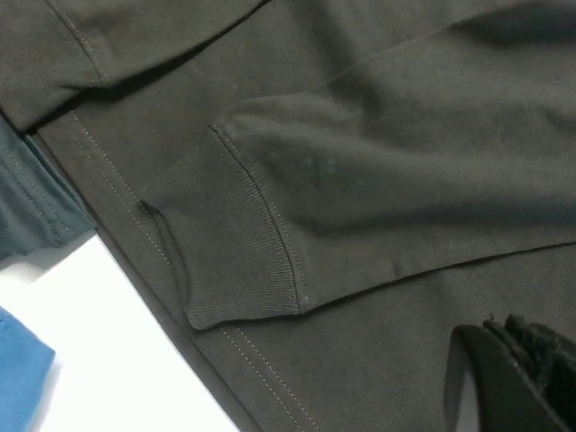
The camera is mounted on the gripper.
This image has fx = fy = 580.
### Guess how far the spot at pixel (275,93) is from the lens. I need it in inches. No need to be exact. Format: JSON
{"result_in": 12}

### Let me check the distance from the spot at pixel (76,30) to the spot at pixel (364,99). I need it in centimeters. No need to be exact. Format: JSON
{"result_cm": 15}

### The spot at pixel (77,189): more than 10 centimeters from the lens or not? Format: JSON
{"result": true}

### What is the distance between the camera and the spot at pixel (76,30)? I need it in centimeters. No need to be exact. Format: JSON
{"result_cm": 30}

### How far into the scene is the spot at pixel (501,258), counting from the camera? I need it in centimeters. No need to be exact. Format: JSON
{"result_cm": 27}

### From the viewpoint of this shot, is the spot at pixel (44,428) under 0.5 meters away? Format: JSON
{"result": true}

